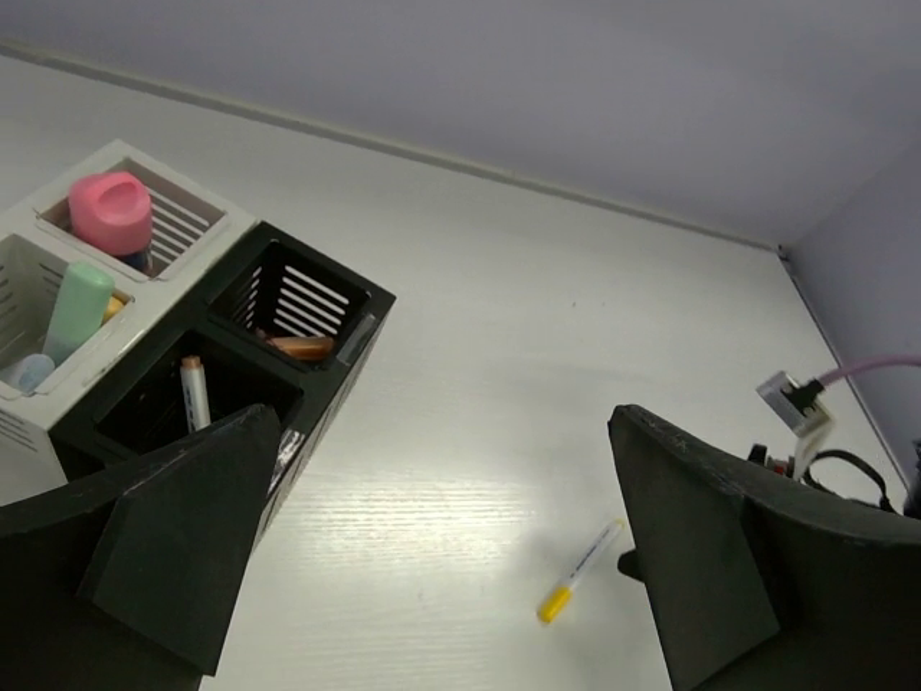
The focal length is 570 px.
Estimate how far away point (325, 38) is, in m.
0.607
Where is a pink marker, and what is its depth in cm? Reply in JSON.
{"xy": [110, 202], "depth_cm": 31.7}
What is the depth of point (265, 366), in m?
0.324
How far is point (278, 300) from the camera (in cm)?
41.9
